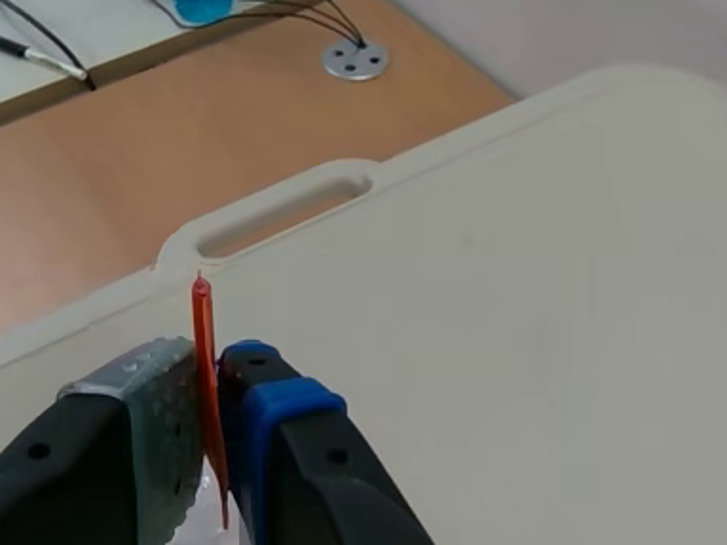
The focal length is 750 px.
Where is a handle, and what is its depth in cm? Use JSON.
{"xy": [219, 230], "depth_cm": 40.0}
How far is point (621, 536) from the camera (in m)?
0.292
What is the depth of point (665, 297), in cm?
35.6
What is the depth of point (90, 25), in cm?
87.2
